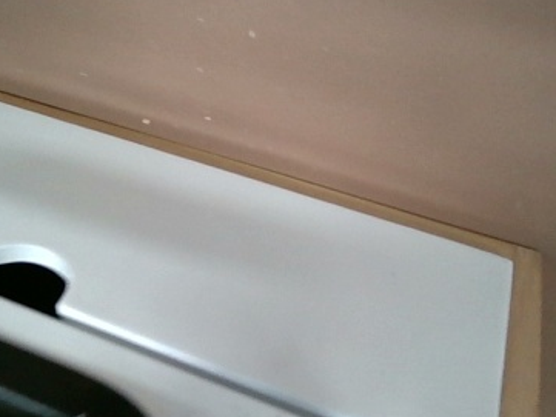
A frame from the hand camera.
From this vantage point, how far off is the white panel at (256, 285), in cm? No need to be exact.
21
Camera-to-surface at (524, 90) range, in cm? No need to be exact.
21
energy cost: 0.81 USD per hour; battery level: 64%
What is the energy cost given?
The energy cost is 0.81 USD per hour.
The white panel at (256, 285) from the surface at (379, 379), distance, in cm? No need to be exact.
5
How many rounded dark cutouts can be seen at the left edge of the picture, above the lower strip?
There is one rounded dark cutout there.
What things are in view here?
A white panel with a cutout, tan wood-coloured edging, a brownish surface with pale specks, and a dark shape in the lower left corner.
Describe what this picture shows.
It is a slightly blurry, tilted close-up of a smooth white panel with tan edging against a brownish speckled surface, with dark areas at the lower left.
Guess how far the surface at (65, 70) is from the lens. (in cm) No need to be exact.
27
